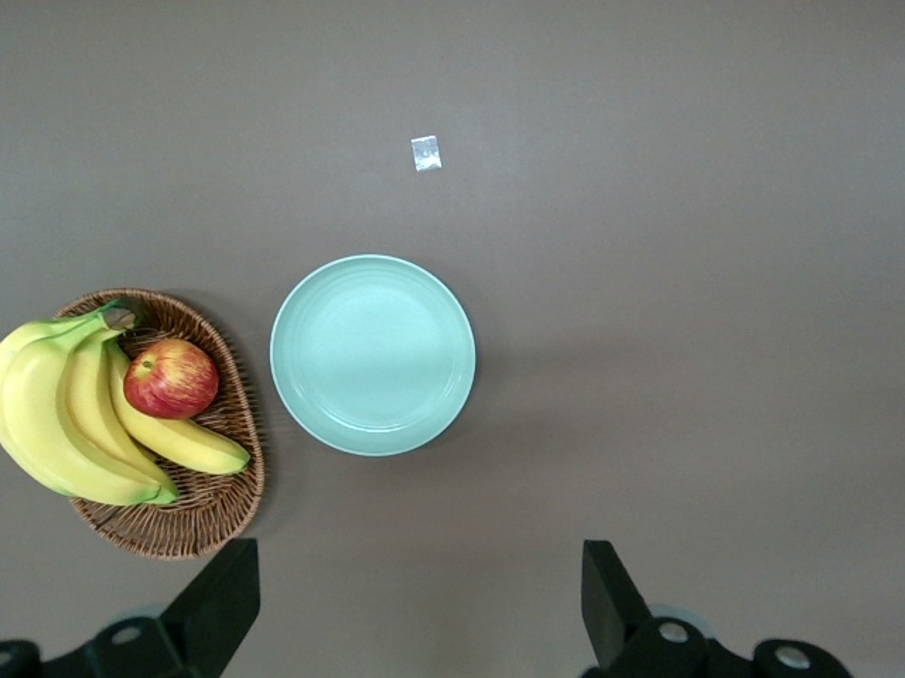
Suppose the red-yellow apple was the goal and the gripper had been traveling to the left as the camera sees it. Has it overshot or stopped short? Stopped short.
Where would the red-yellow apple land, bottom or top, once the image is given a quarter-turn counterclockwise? Bottom.
